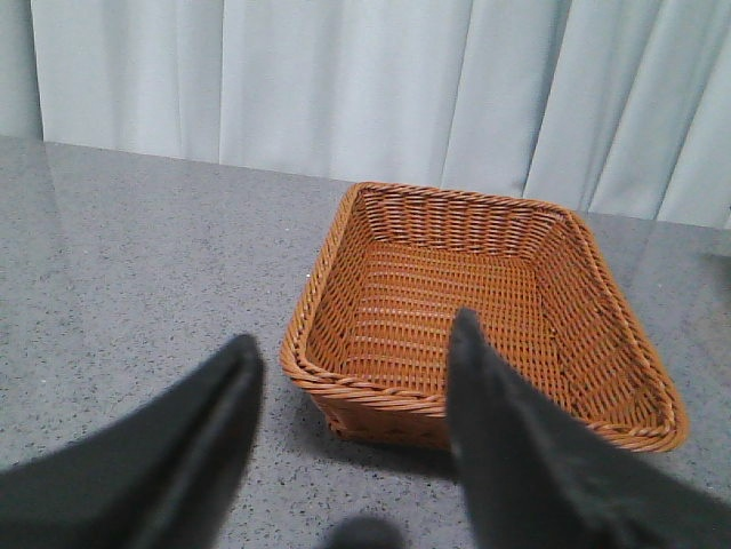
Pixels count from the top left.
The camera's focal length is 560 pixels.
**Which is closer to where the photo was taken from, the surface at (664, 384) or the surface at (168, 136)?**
surface at (664, 384)

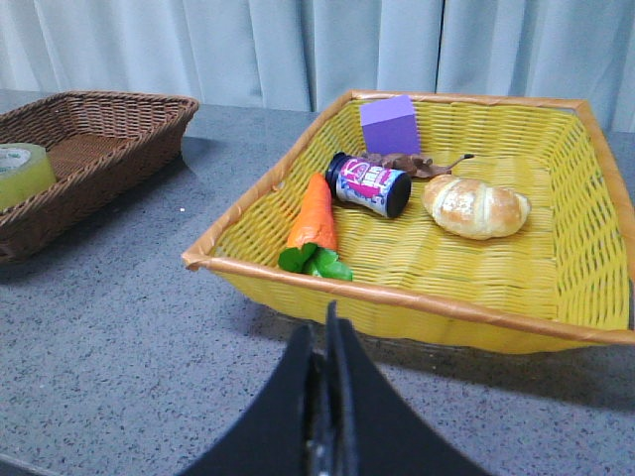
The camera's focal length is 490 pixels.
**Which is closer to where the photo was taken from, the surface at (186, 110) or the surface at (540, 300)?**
surface at (540, 300)

